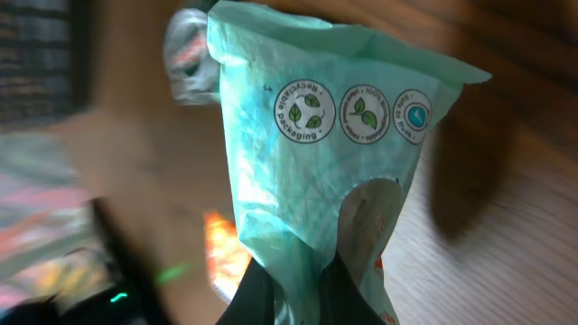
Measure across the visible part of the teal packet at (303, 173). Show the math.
Real size ≈ 7.1 cm
Edges: (268, 272), (356, 25)
Size in pixels = sqrt((356 - 268)^2 + (272 - 25)^2) = 262 px
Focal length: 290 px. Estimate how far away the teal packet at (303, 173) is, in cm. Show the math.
Distance = focal length * real size / size in pixels = 290 * 7.1 / 262 = 7.9 cm
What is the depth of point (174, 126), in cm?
28.8
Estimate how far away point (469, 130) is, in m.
0.122
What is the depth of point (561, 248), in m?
0.108
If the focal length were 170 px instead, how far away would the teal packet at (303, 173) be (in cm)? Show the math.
Distance = focal length * real size / size in pixels = 170 * 7.1 / 262 = 4.6 cm
